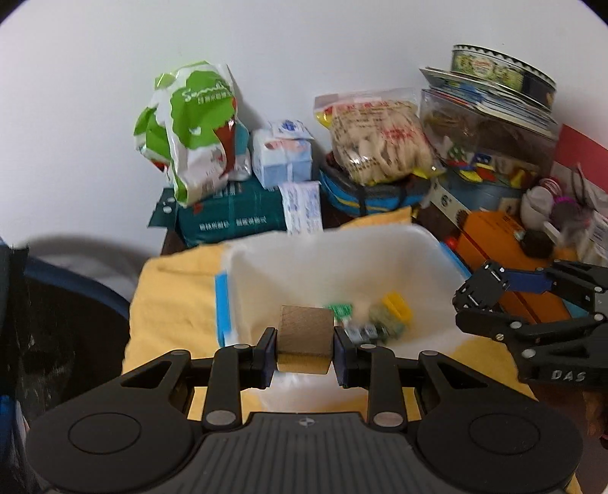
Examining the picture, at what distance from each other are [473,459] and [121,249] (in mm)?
919

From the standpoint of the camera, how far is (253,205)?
1.763 feet

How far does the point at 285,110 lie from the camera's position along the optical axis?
1.960ft

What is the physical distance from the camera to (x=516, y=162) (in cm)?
50.3

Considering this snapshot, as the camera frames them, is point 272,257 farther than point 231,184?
No

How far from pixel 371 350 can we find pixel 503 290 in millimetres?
152

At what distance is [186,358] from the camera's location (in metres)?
0.090

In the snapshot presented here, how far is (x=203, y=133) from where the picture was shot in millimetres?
456

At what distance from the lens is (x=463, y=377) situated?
0.077 meters

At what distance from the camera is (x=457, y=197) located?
64.2 centimetres

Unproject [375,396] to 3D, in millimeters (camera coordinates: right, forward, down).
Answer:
(20, 71, 35)

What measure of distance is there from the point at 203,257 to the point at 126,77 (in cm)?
47.1

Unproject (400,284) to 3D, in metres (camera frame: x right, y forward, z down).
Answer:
(0.153, 0.427, 0.023)

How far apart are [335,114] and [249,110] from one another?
201mm

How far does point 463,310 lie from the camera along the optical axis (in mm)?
172

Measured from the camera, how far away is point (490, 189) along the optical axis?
1.744 feet

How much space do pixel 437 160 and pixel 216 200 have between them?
47.0 centimetres

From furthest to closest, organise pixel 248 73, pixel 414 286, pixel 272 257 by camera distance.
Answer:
pixel 248 73 → pixel 414 286 → pixel 272 257

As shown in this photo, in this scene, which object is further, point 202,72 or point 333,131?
point 333,131

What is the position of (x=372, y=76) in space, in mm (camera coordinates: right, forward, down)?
(173, 570, -478)

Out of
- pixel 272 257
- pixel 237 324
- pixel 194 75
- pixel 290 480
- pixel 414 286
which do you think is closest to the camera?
pixel 290 480

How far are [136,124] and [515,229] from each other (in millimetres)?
821
